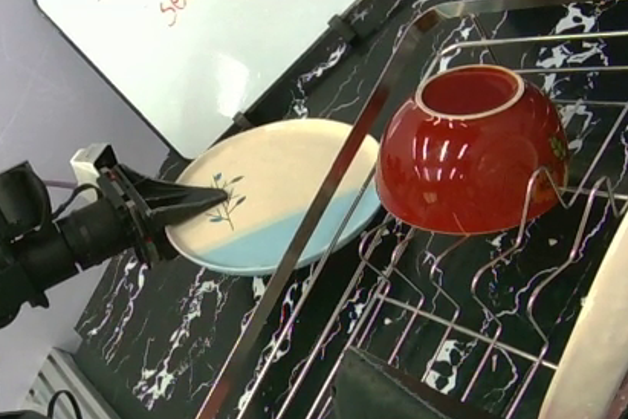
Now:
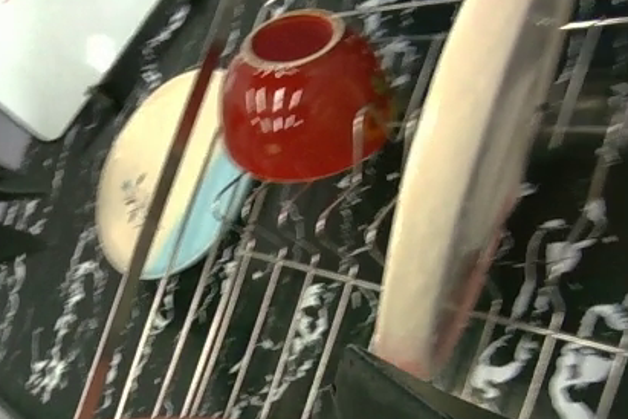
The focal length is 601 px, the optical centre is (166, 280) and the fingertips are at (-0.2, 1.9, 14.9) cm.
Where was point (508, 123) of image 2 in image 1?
out of view
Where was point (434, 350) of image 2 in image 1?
out of view
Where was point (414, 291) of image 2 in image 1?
[598, 364]
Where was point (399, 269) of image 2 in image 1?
[584, 341]
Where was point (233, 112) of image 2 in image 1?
[394, 157]
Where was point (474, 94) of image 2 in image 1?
out of view
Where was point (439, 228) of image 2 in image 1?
out of view
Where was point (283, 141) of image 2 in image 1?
[444, 192]
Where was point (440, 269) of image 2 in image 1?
out of view
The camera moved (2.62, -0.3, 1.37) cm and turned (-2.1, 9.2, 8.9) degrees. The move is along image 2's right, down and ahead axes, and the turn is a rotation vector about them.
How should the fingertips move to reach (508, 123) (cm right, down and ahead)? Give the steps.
Same point in image 1: out of view, so can't triangulate
Depth ~ 20.3 cm
Right of the camera ~ 11.7 cm
Down from the camera ~ -5.4 cm
Offset = (right, down, depth) - fingertips = (11.7, -5.4, 20.3) - (-0.2, 1.9, 14.9) = (11.9, -7.3, 5.4) cm
Between the fingers? no
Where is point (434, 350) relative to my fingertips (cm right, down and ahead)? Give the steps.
Same point in image 1: out of view, so can't triangulate
Depth ~ 22.1 cm
Right of the camera = (x - centre x) * depth / focal length = (434 - 166) * 22.1 / 601 = 9.9 cm
Down from the camera = (y - centre y) * depth / focal length = (350 - 280) * 22.1 / 601 = 2.6 cm
Offset = (right, down, depth) - fingertips = (9.9, 2.6, 22.1) - (-0.2, 1.9, 14.9) = (10.1, 0.7, 7.2) cm
Between the fingers? no
